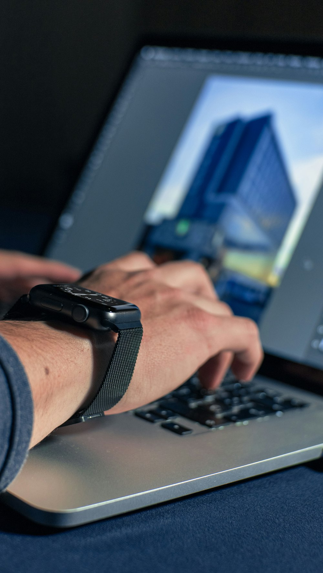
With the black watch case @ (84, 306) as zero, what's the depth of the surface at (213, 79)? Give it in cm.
16.2 centimeters
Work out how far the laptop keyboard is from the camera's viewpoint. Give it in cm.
32.5 centimeters
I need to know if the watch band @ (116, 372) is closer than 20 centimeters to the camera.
no
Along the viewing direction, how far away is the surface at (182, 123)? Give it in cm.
45.9 centimeters
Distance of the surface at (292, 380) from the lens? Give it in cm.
37.1 centimeters
